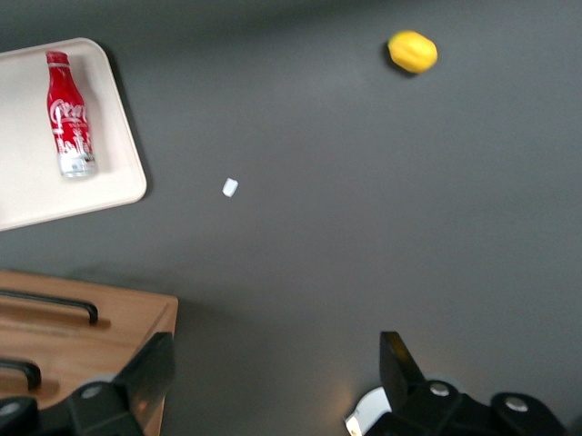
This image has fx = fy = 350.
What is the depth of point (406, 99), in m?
0.617
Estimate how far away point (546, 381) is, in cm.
77.6
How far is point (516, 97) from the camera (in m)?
0.630
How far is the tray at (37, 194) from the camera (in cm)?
56.8
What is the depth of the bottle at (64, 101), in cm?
53.2
